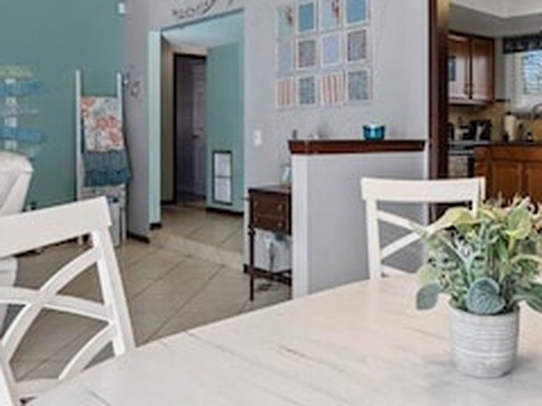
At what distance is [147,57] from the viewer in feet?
21.1

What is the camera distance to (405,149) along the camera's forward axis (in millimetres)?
3484

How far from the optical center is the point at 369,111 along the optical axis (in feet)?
12.8

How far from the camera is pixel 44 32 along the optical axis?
6.53 m

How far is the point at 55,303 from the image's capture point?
55.2 inches

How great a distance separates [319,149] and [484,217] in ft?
7.23

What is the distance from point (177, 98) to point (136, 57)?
2576 mm

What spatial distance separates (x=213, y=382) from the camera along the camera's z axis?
1.09 meters

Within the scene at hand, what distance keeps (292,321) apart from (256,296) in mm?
3060

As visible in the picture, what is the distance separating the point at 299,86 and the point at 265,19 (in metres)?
0.64

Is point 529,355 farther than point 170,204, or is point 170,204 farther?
point 170,204

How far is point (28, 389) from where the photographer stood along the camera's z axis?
52.1 inches

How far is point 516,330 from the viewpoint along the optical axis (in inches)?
40.4

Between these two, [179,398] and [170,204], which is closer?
[179,398]

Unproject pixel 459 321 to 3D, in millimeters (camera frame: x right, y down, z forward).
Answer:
(320, 196, 1052)

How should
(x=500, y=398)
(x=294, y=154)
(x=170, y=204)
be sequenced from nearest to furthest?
(x=500, y=398) < (x=294, y=154) < (x=170, y=204)

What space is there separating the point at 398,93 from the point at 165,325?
1.88 m

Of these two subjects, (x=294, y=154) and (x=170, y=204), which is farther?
(x=170, y=204)

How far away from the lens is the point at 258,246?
4.69m

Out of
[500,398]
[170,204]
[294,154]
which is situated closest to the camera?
[500,398]

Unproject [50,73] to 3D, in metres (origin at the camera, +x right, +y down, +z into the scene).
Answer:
(-2.08, -1.31, 6.59)

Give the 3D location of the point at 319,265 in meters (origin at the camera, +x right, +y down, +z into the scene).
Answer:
(0.27, 0.31, 3.32)

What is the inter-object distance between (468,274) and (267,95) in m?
3.88
